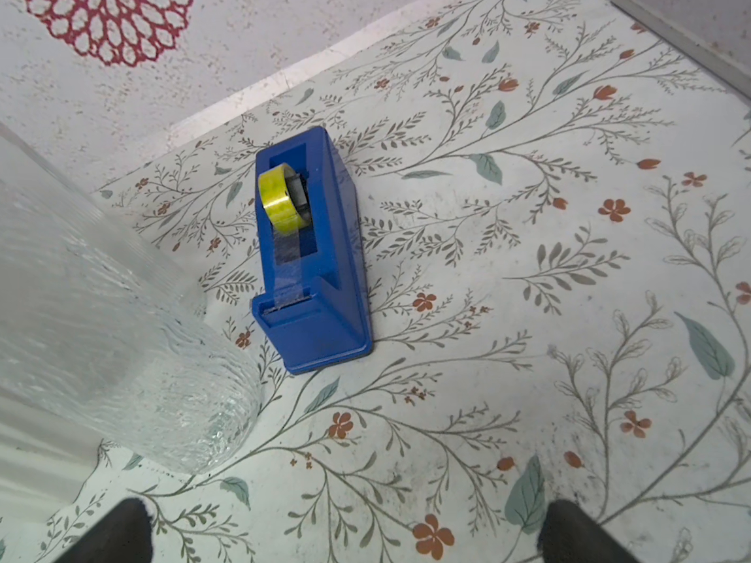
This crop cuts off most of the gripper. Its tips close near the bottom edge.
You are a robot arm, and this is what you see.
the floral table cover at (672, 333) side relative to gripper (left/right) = right
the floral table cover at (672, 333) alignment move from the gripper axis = 6.5 inches right; 1.4 inches down
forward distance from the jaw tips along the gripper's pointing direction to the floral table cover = 5.0 inches
